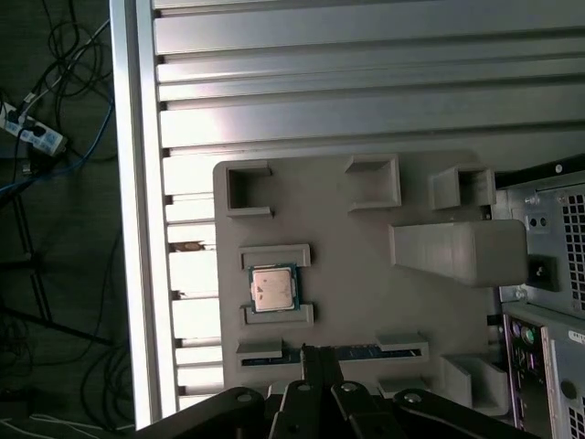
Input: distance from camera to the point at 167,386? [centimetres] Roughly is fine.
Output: ~30 centimetres
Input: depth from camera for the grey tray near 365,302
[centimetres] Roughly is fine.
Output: ~29 centimetres
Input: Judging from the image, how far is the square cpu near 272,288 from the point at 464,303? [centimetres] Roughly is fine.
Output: ~16 centimetres
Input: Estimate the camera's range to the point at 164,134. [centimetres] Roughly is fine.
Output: ~30 centimetres
